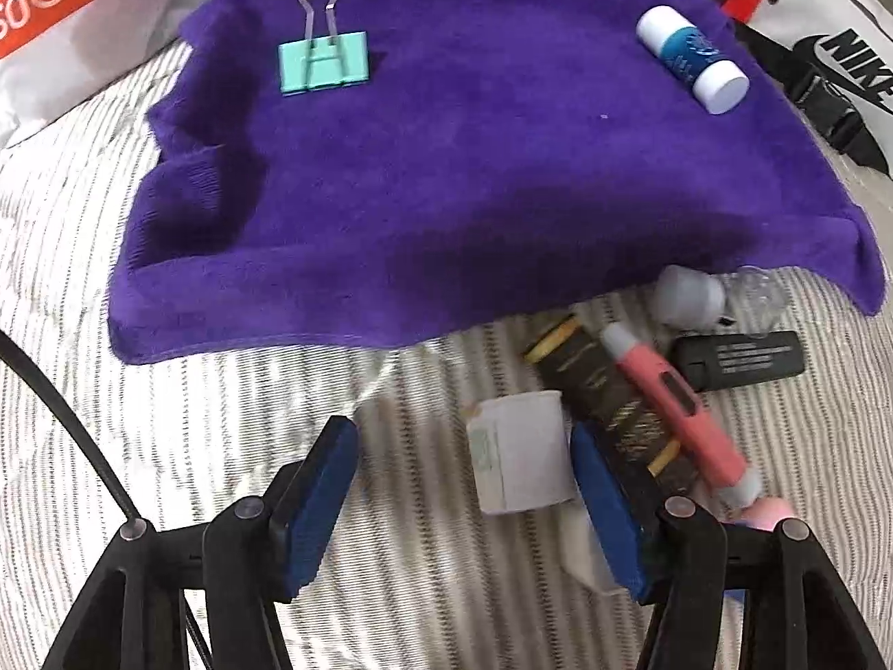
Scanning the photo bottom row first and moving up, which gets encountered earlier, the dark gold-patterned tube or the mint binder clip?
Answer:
The dark gold-patterned tube.
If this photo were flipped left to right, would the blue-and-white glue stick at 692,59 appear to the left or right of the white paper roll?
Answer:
Left.
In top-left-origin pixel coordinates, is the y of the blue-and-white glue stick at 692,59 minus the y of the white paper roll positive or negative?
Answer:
Negative.
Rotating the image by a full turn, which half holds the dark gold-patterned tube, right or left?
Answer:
Right.
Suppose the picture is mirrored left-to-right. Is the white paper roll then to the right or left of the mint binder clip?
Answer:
Left.
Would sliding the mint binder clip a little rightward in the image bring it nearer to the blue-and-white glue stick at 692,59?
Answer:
Yes.
